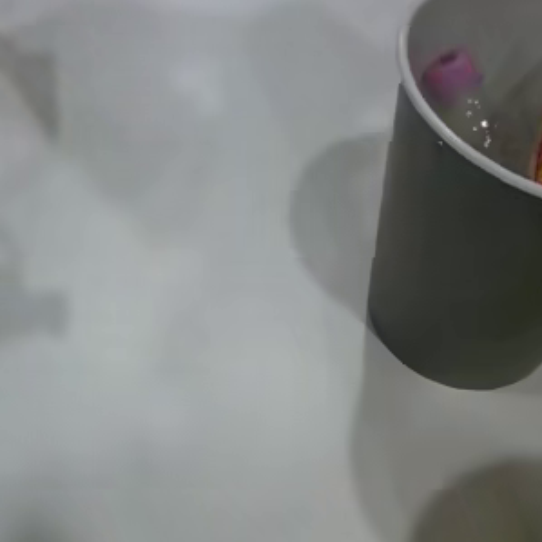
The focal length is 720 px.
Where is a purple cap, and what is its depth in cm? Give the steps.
Position in the image: (446, 77)
Edges: (437, 58), (459, 93)
Apparent span = sqrt((459 - 437)**2 + (93 - 58)**2) = 41 px
True span ~ 2.6 cm
Distance = focal length * true span / apparent span = 720 * 2.6 / 41 = 45.7 cm
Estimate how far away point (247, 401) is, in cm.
52.4
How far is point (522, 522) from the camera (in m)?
0.498
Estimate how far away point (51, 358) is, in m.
0.526
